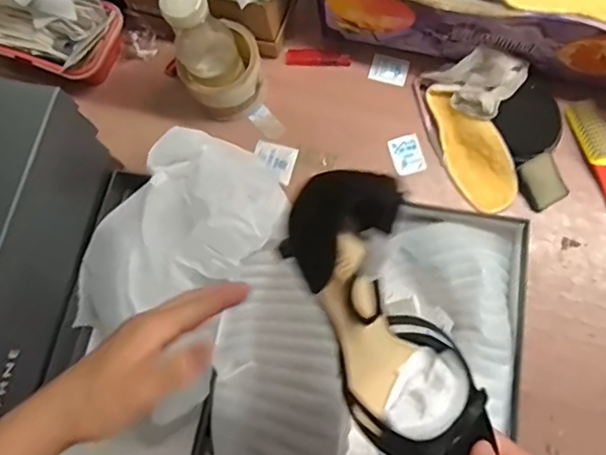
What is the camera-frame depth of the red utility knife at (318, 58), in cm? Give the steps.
Edges: (285, 57), (350, 57)
Actual size parallel to the image plane ≈ 8.0 cm
Apparent size = 350 - 285 = 65 px
Focal length ≈ 580 px
Distance from the camera = focal length * actual size / apparent size = 580 * 8.0 / 65 = 71.4 cm
